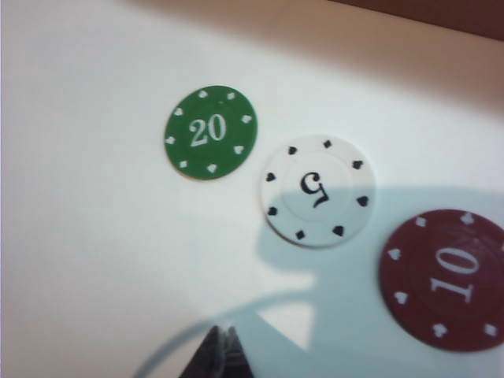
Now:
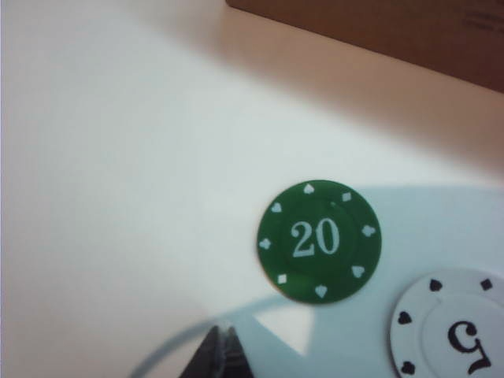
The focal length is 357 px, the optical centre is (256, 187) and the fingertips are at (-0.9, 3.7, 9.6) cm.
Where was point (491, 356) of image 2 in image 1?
[328, 193]
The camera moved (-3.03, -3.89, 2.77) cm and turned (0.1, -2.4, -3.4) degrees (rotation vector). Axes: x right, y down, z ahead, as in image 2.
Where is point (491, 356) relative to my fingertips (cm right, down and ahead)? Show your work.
In image 1: (328, 193)
Lens distortion: small
Without the rotation = (328, 193) rotated by (-0.1, 2.4, 3.4) degrees = (343, 198)
Shift in y = 198 − 356 = -158 px
Pixels from centre = 198 − 187 = 11 px
Depth = (focal length × move down − pixels from centre × move ahead) ÷ shift = (357 × (-3.89) − 11 × 2.77) ÷ (-158) = (-1388.73 − 30.47) ÷ (-158) = -1419.2 ÷ (-158) = 9.0 cm
Right of the camera = (x − centre x) × depth ÷ focal length = (491 − 256) × 9.0 ÷ 357 = 5.9 cm
Down from the camera = (y − centre y) × depth ÷ focal length = (356 − 187) × 9.0 ÷ 357 = 4.3 cm
Offset = (right, down, depth) − fingertips = (5.9, 4.3, 9.0) − (-0.9, 3.7, 9.6) = (6.8, 0.6, -0.6) cm
Between the fingers? no
